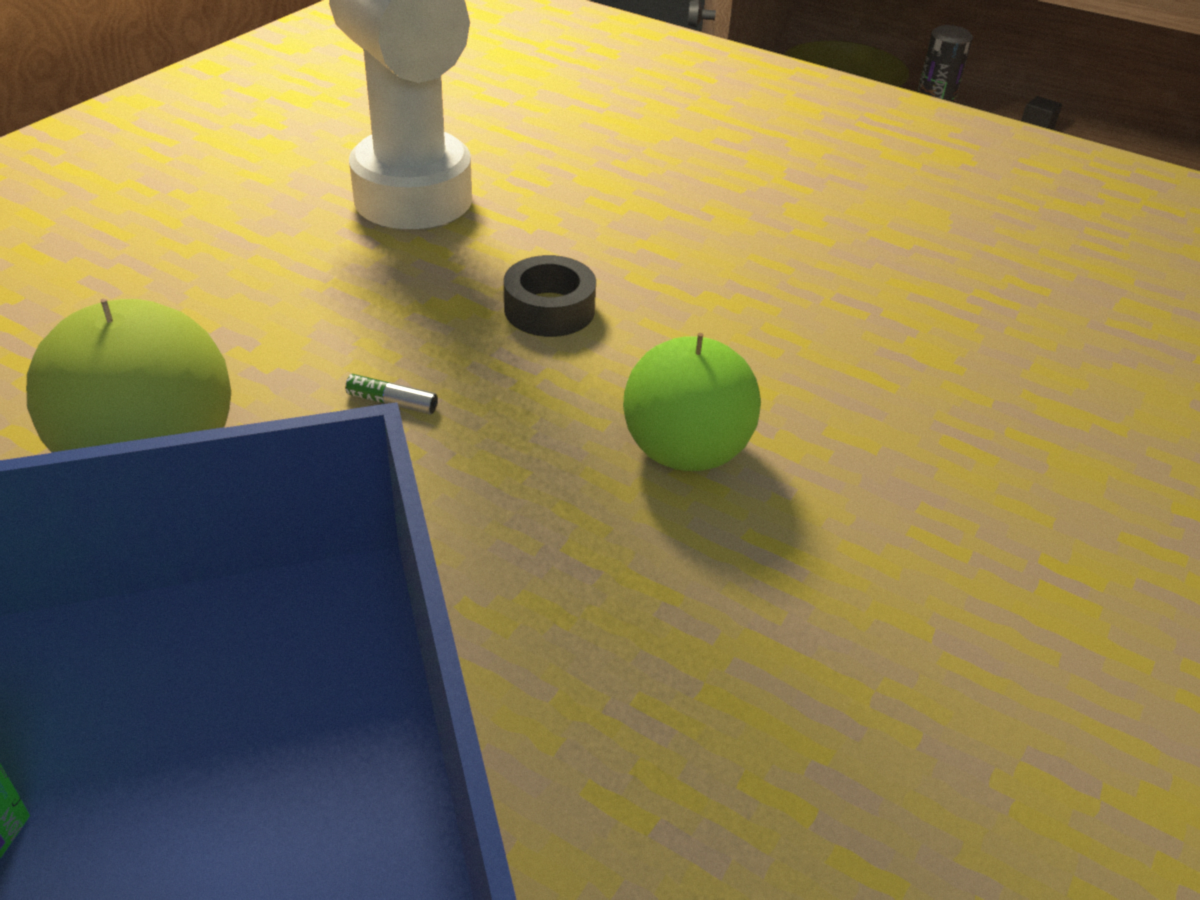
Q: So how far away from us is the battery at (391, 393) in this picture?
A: 53.1 cm, roughly.
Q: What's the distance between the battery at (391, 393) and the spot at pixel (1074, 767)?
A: Best guess: 33.0 cm.
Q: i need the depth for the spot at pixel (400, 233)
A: Depth: 65.3 cm.
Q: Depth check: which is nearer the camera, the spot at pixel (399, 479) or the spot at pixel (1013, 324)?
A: The spot at pixel (399, 479) is closest.
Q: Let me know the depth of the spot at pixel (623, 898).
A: 36.1 cm, roughly.
